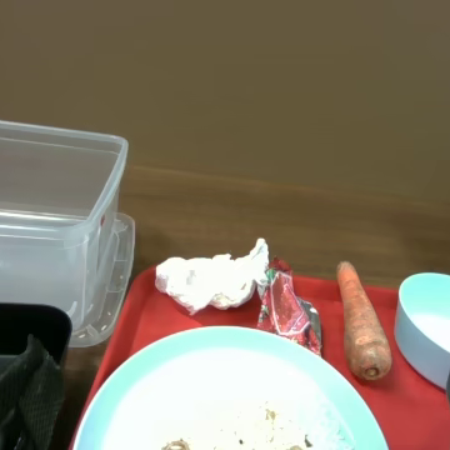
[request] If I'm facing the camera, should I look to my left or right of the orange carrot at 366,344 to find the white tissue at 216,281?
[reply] right
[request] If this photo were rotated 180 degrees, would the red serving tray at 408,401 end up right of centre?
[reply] no
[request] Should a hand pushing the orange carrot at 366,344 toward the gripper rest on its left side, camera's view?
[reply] no
